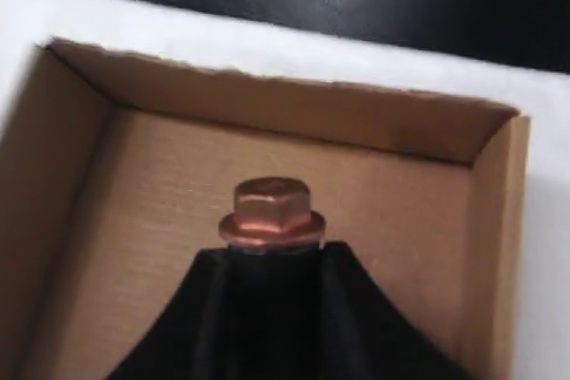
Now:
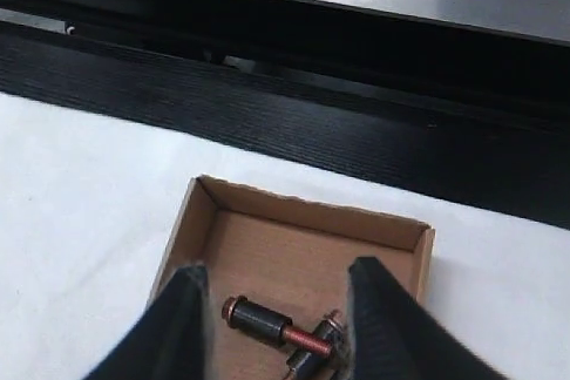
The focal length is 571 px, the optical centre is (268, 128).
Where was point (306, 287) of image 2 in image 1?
hidden
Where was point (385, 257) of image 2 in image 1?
[415, 178]
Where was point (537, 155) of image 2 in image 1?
out of view
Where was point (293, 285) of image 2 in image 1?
hidden
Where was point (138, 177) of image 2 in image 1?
out of view
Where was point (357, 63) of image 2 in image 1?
out of view
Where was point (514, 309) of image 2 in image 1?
out of view
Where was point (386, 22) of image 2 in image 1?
out of view
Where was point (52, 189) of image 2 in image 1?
out of view
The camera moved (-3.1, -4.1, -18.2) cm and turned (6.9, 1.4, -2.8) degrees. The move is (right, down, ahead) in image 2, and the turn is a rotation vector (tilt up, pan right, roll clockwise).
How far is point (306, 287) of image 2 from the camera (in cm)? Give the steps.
Same point in image 1: hidden, so can't triangulate
Depth by eye ≈ 37.5 cm
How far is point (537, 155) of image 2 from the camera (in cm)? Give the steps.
Same point in image 1: out of view, so can't triangulate
Depth by eye ≈ 38.9 cm
